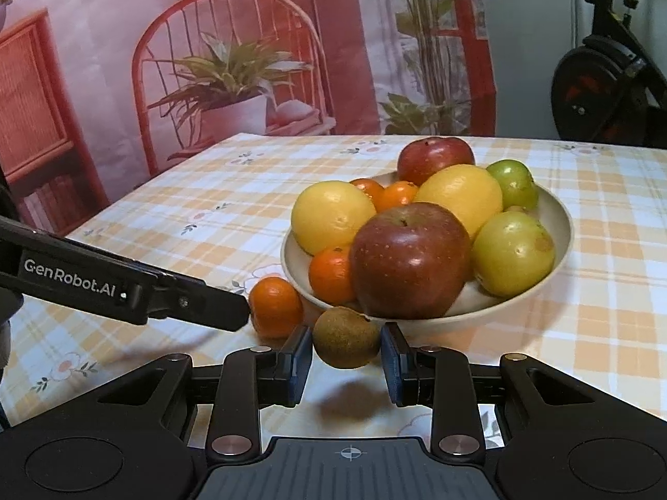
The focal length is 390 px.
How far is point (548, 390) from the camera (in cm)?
7.5
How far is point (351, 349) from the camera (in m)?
0.136
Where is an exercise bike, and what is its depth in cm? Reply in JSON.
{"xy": [601, 83], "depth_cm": 98.5}
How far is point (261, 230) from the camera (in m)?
0.347
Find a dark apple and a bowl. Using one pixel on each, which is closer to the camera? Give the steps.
Dark apple: pixel (411, 251), depth ≈ 17.1 cm
Bowl: pixel (549, 209), depth ≈ 24.3 cm
Compare the depths: 17.1 < 24.3
Closer: dark apple
